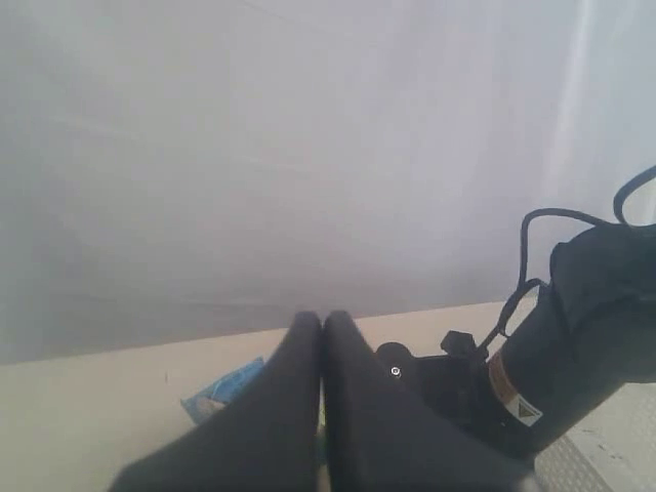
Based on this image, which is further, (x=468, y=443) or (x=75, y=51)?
(x=75, y=51)

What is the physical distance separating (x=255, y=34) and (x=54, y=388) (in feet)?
1.824

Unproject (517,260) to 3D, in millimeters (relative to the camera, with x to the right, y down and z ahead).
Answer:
(447, 88, 1188)

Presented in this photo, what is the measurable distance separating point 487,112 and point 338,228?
1.212 ft

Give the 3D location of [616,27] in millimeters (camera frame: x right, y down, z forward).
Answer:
(585, -395, 1026)

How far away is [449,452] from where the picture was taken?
0.200ft

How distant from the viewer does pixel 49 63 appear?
702 mm

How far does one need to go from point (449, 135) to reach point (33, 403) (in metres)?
0.792

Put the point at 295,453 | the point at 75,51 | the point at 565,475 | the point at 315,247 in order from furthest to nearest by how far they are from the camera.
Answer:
the point at 315,247, the point at 75,51, the point at 565,475, the point at 295,453

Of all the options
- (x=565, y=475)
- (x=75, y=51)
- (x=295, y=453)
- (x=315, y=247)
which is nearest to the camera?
(x=295, y=453)

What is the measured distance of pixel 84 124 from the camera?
29.38 inches

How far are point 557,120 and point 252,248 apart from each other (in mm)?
685

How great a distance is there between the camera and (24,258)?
782 mm

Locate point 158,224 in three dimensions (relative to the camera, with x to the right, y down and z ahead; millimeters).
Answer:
(-279, 3, 840)

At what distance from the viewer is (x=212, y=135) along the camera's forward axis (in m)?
0.817

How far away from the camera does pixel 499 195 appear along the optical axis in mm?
1087

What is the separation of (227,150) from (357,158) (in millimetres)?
240

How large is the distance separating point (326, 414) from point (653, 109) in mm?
1331

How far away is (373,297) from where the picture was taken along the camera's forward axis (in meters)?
1.071

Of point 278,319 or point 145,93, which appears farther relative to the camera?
point 278,319

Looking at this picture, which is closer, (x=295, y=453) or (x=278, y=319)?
(x=295, y=453)

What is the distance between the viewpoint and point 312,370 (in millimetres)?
89

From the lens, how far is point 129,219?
2.689ft
